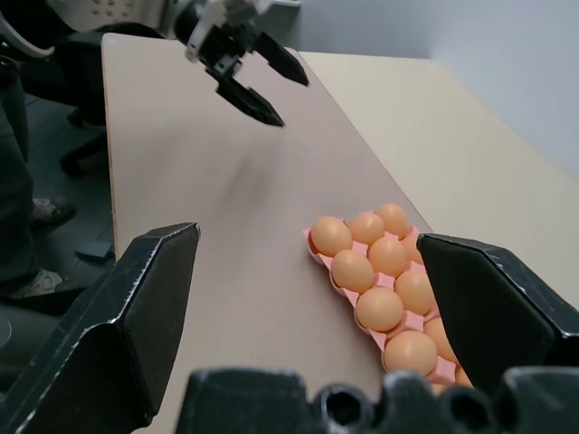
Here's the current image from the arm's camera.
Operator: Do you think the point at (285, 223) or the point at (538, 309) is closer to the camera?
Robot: point at (538, 309)
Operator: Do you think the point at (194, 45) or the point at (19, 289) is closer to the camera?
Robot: point at (194, 45)
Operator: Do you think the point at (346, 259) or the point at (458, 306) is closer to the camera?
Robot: point at (458, 306)
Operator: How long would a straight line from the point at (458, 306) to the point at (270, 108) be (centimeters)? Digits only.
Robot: 35.4
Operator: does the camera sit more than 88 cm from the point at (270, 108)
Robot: nope
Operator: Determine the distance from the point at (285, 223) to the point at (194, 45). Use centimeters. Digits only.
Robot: 21.0
